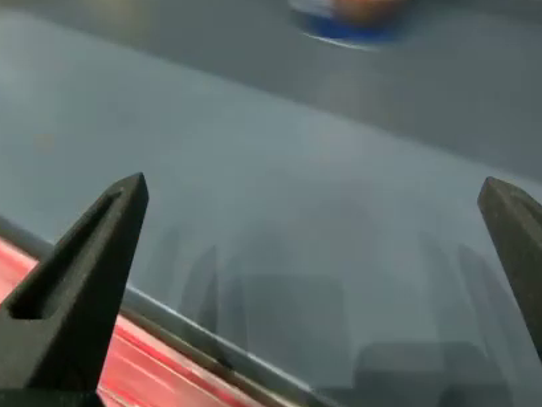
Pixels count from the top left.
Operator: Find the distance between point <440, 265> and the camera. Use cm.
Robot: 19.5 cm
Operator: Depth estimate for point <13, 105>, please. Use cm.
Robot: 26.8 cm
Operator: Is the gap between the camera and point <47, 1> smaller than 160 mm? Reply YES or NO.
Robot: NO
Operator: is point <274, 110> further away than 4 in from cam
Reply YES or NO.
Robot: YES
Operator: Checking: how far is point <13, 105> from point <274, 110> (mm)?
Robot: 160 mm
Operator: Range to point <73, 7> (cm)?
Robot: 34.0 cm
